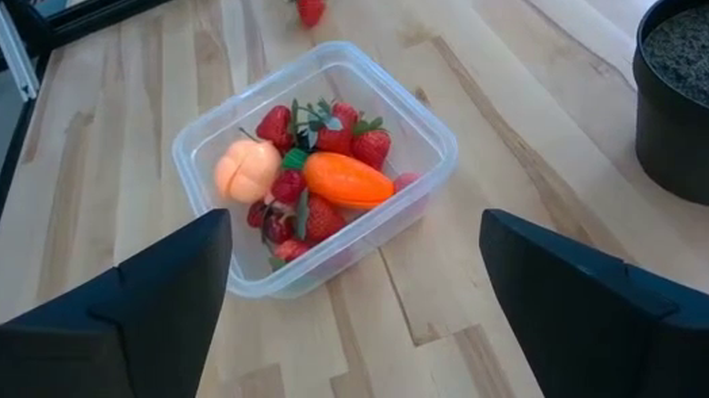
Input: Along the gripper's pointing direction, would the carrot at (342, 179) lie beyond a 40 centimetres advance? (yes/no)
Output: No.
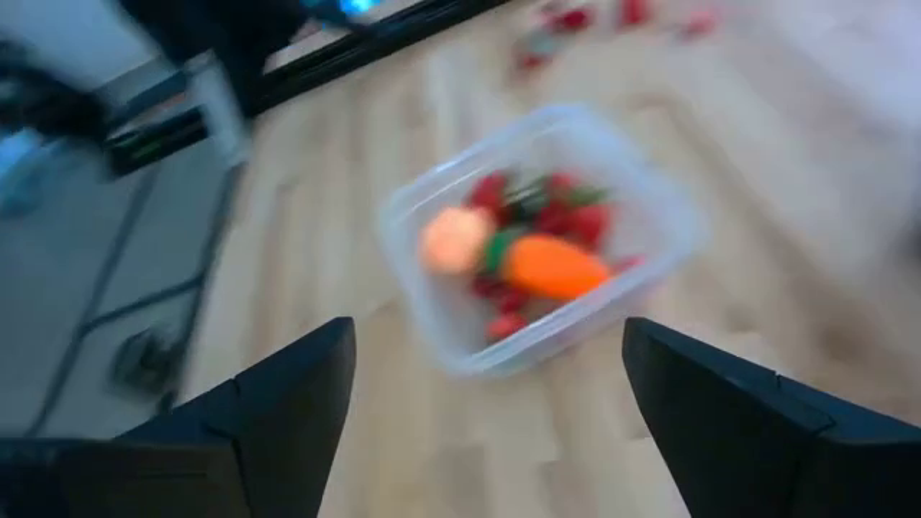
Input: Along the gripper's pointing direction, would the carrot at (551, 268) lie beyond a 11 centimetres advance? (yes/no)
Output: Yes.
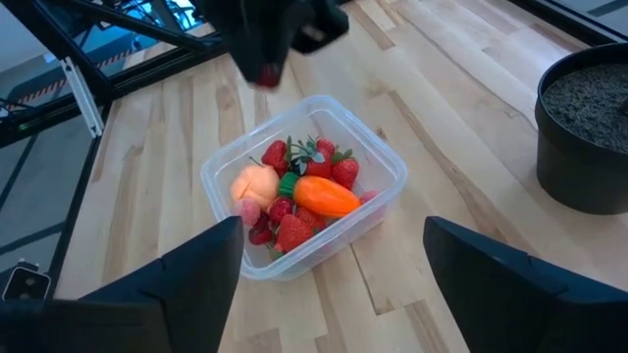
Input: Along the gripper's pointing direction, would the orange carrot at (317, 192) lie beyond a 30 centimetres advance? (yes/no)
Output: No.
